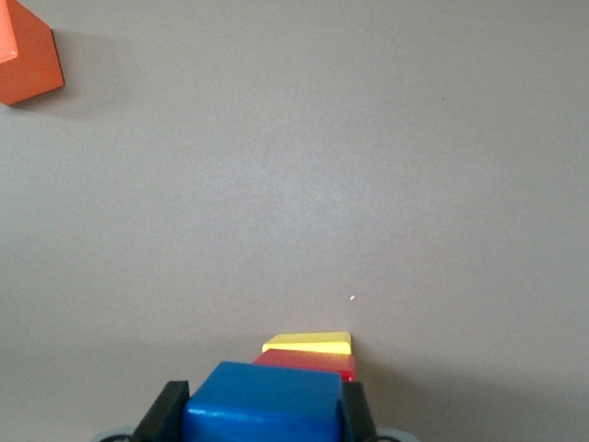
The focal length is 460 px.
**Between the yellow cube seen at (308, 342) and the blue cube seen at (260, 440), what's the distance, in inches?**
Roughly 5.7 inches.

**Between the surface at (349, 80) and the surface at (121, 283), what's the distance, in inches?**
Roughly 8.4 inches.

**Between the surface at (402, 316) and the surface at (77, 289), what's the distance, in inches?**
Roughly 9.1 inches.

